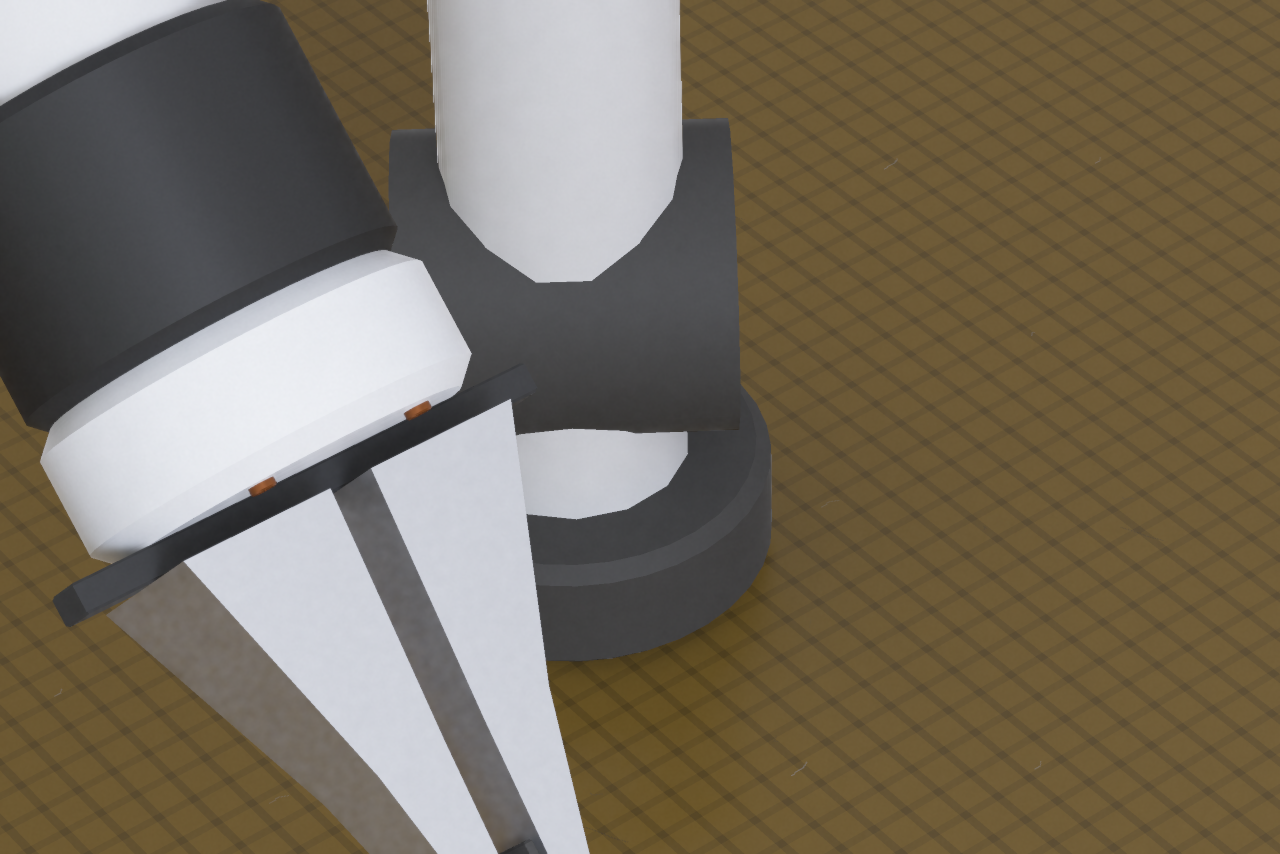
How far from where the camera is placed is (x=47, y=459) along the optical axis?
0.848 meters

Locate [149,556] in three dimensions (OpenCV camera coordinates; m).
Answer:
(-0.085, 0.022, 0.840)

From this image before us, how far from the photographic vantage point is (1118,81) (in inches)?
59.16

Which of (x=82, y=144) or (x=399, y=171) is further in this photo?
(x=399, y=171)

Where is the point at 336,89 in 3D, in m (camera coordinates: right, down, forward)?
(-0.094, -0.105, 1.509)

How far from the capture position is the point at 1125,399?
4.549 feet

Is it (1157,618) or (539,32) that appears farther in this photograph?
(1157,618)

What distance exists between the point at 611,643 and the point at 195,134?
48.7cm

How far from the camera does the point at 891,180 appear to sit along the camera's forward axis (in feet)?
4.814

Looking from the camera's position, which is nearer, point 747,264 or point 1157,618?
point 1157,618

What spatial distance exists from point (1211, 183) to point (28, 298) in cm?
68.8

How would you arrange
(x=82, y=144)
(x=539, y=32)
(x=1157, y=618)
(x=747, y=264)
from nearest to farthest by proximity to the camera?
(x=82, y=144) < (x=539, y=32) < (x=1157, y=618) < (x=747, y=264)

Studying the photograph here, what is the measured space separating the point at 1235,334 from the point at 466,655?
59.5 cm

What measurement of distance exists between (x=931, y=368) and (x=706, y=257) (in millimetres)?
168

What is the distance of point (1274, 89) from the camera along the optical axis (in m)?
1.497

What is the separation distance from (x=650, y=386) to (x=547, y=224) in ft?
0.180

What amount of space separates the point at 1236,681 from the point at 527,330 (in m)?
0.215

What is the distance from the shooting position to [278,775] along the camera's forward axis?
1.278 metres

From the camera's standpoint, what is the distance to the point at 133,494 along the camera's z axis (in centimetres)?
83.2

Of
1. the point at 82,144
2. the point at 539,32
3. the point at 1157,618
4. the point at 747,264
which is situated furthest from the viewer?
the point at 747,264

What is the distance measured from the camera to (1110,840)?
1253mm

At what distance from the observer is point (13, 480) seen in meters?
1.371

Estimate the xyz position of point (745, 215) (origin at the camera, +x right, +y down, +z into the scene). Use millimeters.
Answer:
(32, -63, 1456)
